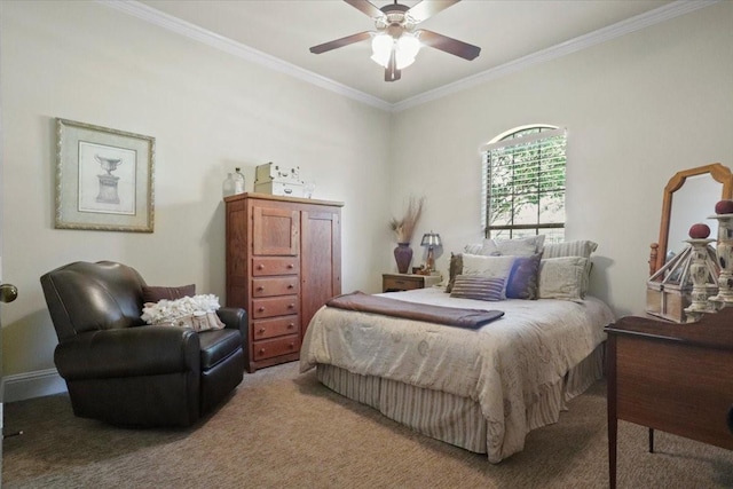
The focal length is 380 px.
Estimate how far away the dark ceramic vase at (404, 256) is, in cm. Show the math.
Endpoints: (403, 242), (403, 273)
True span ≈ 39.6 cm
Span in pixels = 273 - 242 = 31 px
Depth = focal length × true span / span in pixels = 380 × 39.6 / 31 = 485.4 cm
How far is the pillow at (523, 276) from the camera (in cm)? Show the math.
Endpoints: (524, 256), (524, 299)
True span ≈ 36.1 cm
Span in pixels = 299 - 256 = 43 px
Depth = focal length × true span / span in pixels = 380 × 36.1 / 43 = 319.0 cm
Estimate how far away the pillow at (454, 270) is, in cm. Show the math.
Endpoints: (455, 253), (449, 292)
True span ≈ 38.4 cm
Span in pixels = √((455 - 449)² + (292 - 253)²) = 39 px
Depth = focal length × true span / span in pixels = 380 × 38.4 / 39 = 374.2 cm
